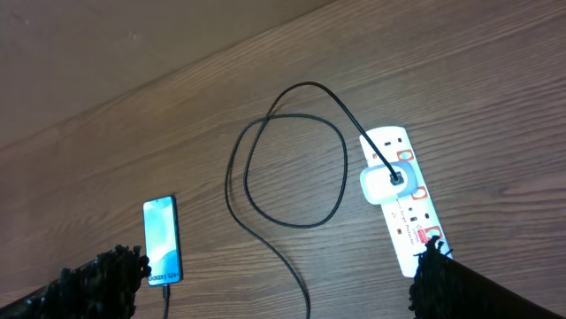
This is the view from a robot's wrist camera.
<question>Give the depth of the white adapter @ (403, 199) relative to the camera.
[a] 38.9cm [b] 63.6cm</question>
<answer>a</answer>
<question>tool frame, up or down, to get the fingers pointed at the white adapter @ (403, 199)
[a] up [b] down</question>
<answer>b</answer>
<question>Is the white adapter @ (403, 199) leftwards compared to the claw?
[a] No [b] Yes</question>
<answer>a</answer>
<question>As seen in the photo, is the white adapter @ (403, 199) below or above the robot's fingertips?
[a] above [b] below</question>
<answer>a</answer>
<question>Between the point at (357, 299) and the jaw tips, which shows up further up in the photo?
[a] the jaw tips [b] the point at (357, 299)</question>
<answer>a</answer>
